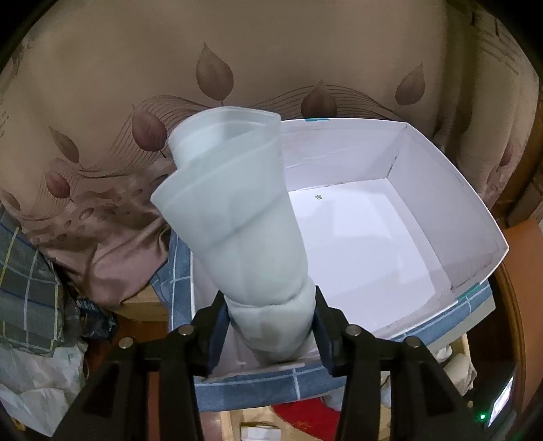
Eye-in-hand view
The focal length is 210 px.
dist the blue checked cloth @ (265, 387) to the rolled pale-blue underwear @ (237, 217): 0.168 m
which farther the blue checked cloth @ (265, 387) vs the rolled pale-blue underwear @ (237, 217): the blue checked cloth
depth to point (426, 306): 0.184 m
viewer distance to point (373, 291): 0.205 m
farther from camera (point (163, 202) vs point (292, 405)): point (292, 405)
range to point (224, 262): 0.079 m
